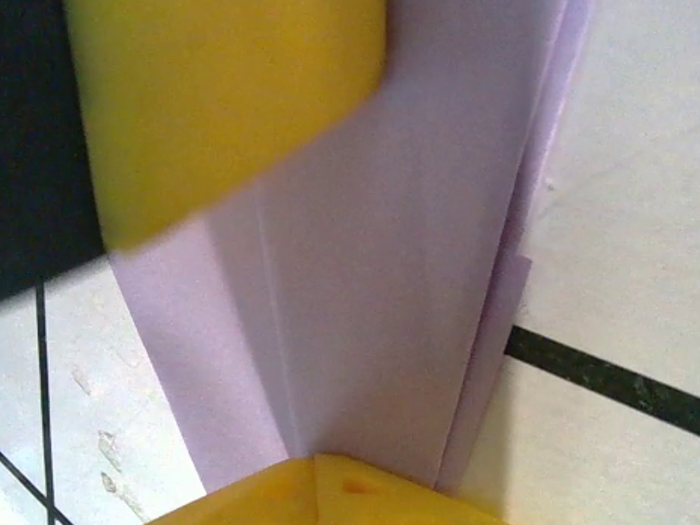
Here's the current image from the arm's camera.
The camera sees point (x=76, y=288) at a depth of 12.3 cm.
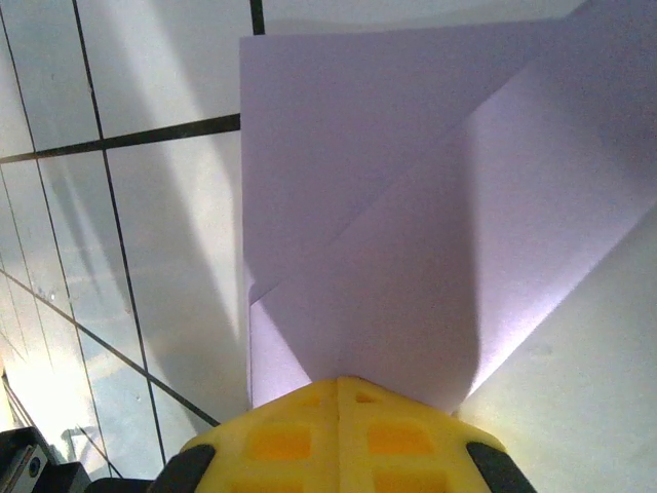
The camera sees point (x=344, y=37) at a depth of 7.2 cm.
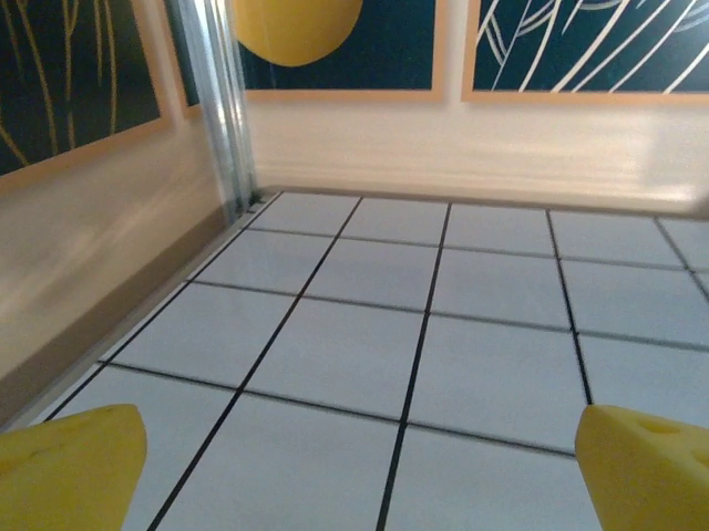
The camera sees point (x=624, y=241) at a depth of 39.3 cm.
